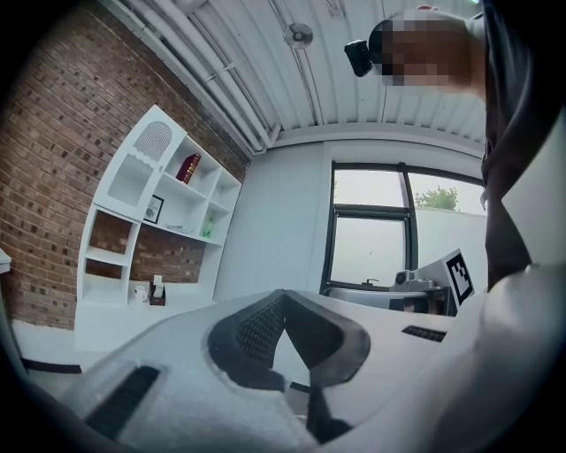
Question: Estimate the distance that separates point 350,257 and point 302,260. (in meters) No need to be exact.
Answer: 0.6m

Question: Point 291,260 — depth?
a. 0.6m
b. 1.2m
Answer: b

Question: Find the real distance, not the image one, between point 291,260 and point 242,137.
a. 2.2m
b. 1.5m
Answer: b

Question: How far back from the lens is point 263,269?
a. 5.7m
b. 3.4m
c. 1.3m
d. 2.1m
Answer: c

Question: Along the viewing direction, how far away is point 212,230?
a. 8.6m
b. 4.5m
c. 1.2m
d. 2.3m
Answer: c

Question: depth of point 388,280
a. 0.5m
b. 1.1m
Answer: b

Question: How far away from the viewer does point 350,257 sit?
a. 1.3m
b. 0.6m
Answer: a

Question: What's the range from the camera to point 242,137?
a. 0.7m
b. 1.4m
c. 2.9m
d. 5.9m
Answer: b

